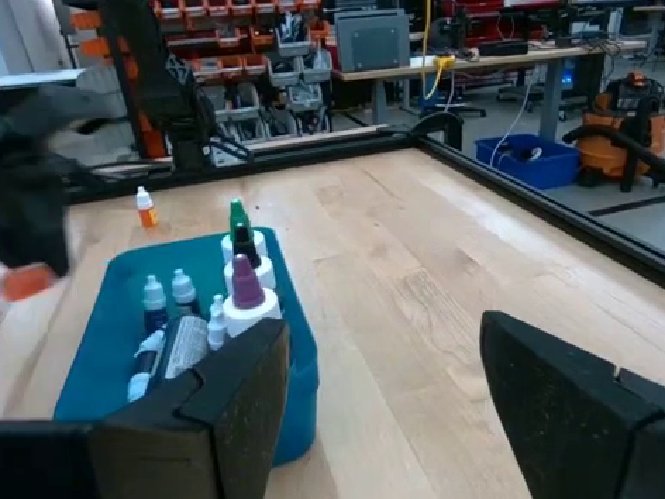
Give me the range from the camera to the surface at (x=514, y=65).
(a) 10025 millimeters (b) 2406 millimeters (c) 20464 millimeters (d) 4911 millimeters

b

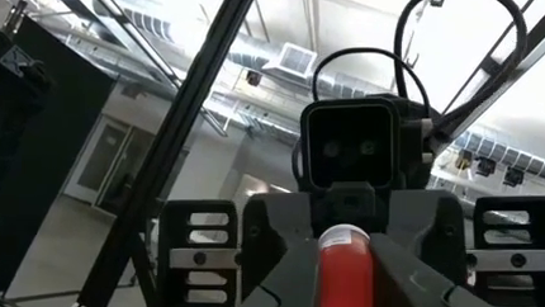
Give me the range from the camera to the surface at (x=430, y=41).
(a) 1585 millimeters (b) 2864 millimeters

b

